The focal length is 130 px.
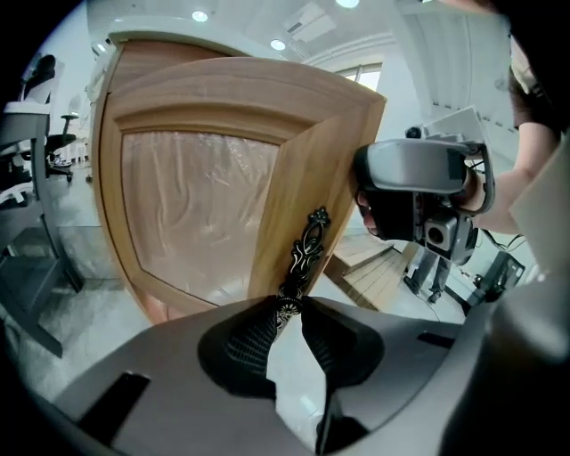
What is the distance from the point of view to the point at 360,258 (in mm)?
997

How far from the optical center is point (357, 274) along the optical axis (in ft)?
3.149

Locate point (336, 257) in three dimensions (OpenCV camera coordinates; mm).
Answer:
(352, 214, 936)

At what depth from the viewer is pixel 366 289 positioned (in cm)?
82.7

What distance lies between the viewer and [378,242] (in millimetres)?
1658

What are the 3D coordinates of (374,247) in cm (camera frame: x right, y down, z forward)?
(100.4, 21.6, 139.8)

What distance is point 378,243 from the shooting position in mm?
1595

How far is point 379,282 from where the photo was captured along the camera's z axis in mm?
952

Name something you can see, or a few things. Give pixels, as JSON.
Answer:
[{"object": "ornate dark handle", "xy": [303, 253]}, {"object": "cabinet door", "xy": [196, 206]}]

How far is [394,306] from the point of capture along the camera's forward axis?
2.437ft

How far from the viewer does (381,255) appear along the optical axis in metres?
1.503
